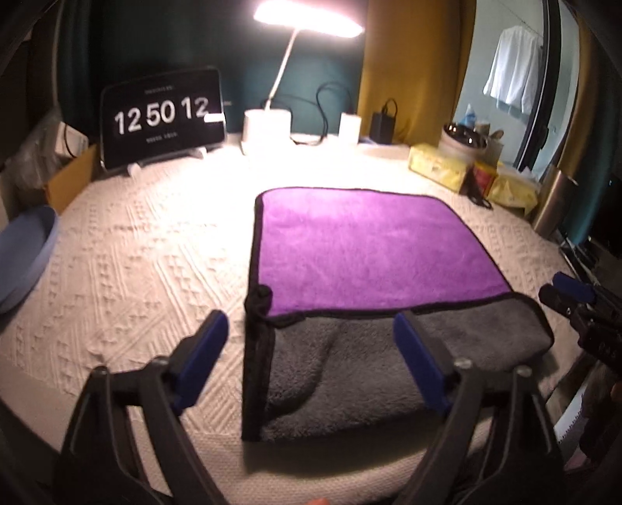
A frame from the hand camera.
Q: Please report the distance between the lens and pixel (229, 270). No need to be exact.
A: 20 cm
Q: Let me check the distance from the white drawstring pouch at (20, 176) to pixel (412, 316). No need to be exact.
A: No white drawstring pouch in view
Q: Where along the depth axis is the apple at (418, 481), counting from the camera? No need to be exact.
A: Not in frame
Q: Depth estimate for the white textured cloth at (128, 256), please. No need to be exact.
A: 19 cm
